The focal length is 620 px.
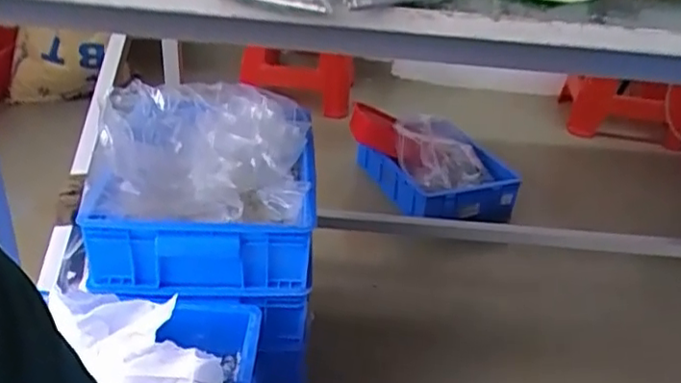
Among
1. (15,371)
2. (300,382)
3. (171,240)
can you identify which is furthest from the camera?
(300,382)

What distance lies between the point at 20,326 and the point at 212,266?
1.894 feet

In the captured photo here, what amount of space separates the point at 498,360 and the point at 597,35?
0.901 meters

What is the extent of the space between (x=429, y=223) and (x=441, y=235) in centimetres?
3.4

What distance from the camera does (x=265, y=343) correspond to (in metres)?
0.885

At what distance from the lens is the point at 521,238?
130.3 cm

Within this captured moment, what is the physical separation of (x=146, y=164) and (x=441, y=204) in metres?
0.861

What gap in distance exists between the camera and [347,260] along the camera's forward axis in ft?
4.298

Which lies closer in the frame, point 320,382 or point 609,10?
point 609,10

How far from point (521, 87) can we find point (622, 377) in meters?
1.355

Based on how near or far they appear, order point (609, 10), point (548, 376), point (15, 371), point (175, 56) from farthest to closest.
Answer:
1. point (175, 56)
2. point (548, 376)
3. point (609, 10)
4. point (15, 371)

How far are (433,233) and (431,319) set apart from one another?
18.6 centimetres

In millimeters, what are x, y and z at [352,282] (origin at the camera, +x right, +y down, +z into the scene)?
(26, 193, 1323)

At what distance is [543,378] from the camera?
1.228 metres

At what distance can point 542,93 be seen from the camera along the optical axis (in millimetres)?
2409

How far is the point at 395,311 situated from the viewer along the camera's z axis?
52.71 inches

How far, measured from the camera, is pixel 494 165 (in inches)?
63.40

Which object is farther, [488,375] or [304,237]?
[488,375]

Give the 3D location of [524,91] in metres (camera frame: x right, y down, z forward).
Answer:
(0.700, -0.378, 2.365)

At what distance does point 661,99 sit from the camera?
7.385 feet

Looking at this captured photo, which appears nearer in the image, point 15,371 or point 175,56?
point 15,371

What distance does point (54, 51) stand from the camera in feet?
5.471

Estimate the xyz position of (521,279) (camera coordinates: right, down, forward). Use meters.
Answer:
(0.392, 0.190, 1.346)
